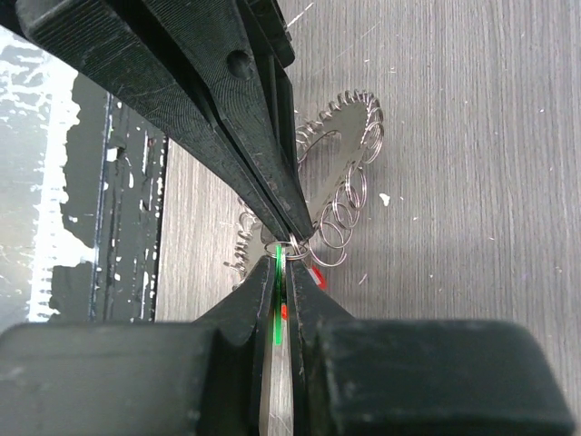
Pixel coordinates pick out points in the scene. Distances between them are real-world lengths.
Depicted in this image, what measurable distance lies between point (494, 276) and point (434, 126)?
0.399ft

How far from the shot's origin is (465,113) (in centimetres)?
27.4

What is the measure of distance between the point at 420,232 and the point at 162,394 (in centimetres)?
26.7

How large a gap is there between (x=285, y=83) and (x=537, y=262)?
22.3 centimetres

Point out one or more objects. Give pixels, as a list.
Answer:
- keyring (349, 154)

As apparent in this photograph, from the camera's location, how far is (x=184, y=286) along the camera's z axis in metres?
0.307

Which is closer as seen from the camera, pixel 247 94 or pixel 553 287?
pixel 247 94

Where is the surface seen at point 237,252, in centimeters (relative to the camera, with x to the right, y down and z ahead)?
(-4.0, 2.5, 29.6)

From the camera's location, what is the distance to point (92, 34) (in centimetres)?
9.3

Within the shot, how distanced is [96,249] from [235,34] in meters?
0.284

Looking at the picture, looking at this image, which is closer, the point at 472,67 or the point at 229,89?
the point at 229,89

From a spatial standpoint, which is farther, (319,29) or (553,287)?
(319,29)

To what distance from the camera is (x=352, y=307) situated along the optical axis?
277 millimetres

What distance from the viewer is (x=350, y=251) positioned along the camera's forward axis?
28.2 centimetres

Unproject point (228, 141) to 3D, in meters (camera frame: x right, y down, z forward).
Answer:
(-0.021, -0.029, 0.128)

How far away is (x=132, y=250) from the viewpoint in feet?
1.050

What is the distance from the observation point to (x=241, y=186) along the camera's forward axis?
0.139m

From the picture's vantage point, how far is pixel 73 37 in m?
0.092
